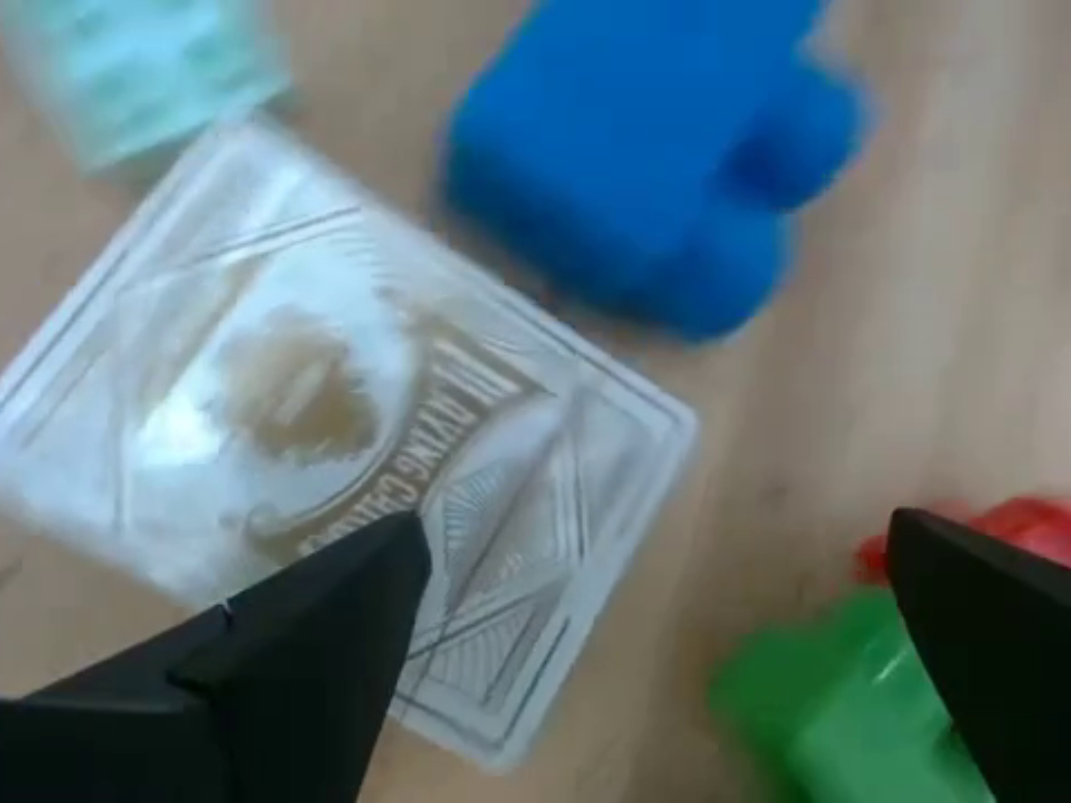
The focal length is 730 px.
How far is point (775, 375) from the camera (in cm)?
13.7
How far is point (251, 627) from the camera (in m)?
0.069
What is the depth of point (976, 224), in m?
0.147
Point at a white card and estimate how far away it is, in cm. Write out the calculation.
Position in the image: (309, 491)
Opposite edges: (75, 285), (614, 583)
Size in the image = √((614 - 75)² + (583 - 285)²) = 616 px
Actual size ≈ 9.8 cm
Distance from the camera = focal length × actual size / size in the image = 730 × 9.8 / 616 = 11.6 cm
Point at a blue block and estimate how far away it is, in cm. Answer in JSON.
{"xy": [641, 155], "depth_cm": 12.2}
